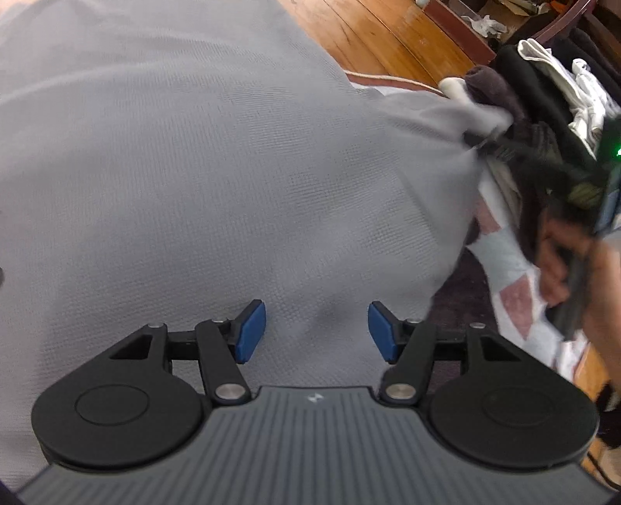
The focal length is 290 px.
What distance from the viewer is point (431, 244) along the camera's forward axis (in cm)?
21.1

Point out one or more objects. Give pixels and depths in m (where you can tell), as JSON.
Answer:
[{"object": "grey T-shirt", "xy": [202, 187], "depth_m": 0.161}, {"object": "patterned rug", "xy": [516, 295]}]

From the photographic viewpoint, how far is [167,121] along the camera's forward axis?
0.166 meters

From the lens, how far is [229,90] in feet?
0.631

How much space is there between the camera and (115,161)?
0.478ft

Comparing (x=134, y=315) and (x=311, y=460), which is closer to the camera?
(x=311, y=460)

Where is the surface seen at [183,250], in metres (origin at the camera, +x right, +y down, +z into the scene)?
(-0.070, 0.001, 0.146)

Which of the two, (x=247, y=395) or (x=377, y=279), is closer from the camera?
(x=247, y=395)

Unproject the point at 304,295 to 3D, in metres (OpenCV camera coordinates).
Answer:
(-0.005, 0.027, 0.166)

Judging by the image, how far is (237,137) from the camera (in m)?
0.180

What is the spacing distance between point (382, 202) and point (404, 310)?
79 millimetres

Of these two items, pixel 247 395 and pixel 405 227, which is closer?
pixel 247 395

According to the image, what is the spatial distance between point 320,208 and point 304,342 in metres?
0.084

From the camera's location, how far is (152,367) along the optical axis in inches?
2.61

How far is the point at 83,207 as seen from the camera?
131mm

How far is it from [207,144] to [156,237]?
7.0cm

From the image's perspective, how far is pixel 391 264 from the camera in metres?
0.192

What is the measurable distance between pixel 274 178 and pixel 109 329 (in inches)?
5.24
